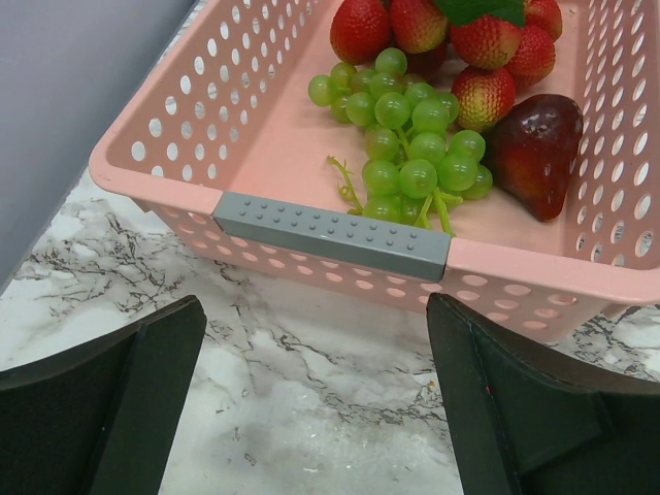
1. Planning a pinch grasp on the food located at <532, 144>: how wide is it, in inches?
1.6 inches
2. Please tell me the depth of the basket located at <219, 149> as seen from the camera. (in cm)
23.3 centimetres
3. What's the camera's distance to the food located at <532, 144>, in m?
0.194 metres
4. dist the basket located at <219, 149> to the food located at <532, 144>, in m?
0.167 metres
